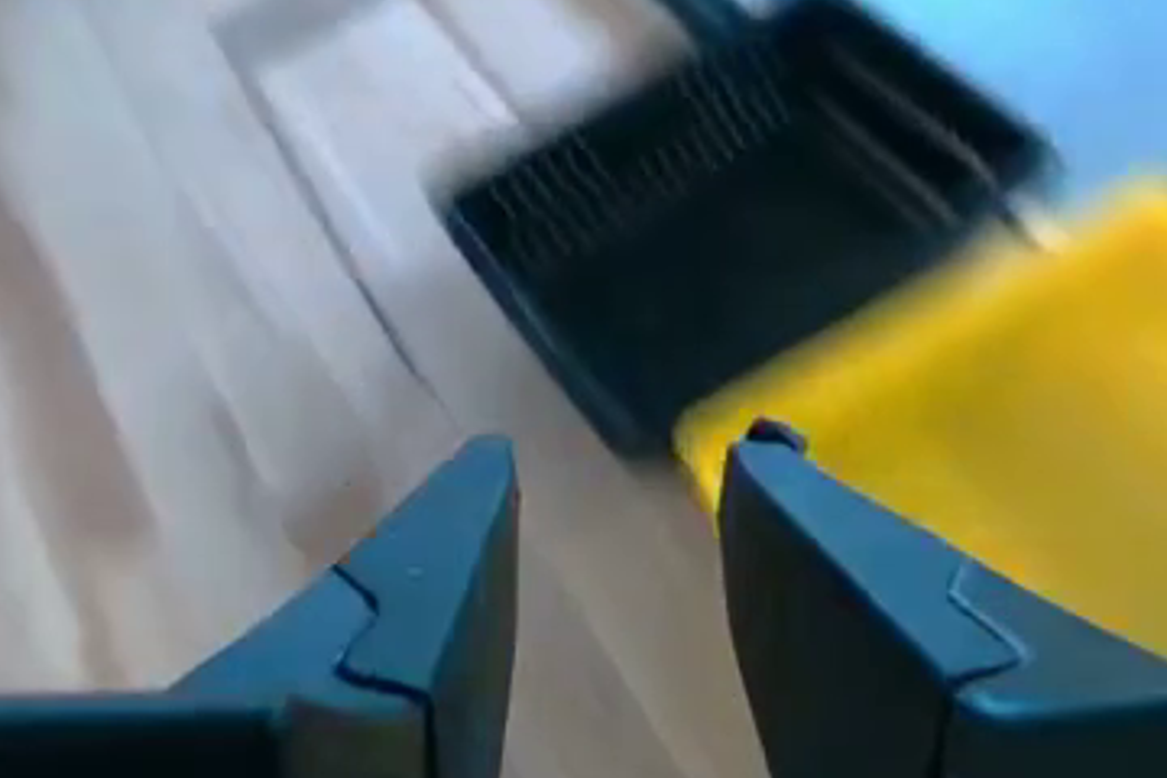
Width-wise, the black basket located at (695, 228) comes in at 10.3 centimeters.
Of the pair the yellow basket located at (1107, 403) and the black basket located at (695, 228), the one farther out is the black basket.
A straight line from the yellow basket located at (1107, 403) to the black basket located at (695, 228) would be 14.2 centimeters long.
